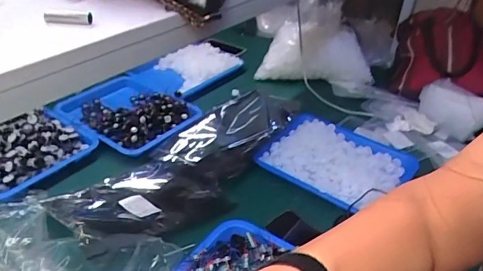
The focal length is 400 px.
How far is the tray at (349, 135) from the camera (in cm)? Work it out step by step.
Endpoints: (282, 130), (408, 180)
Physical size ≈ 31.0 cm
Apparent size = √((408 - 282)² + (180 - 130)²) = 136 px
Depth = focal length · physical size / apparent size = 400 · 31.0 / 136 = 91.2 cm
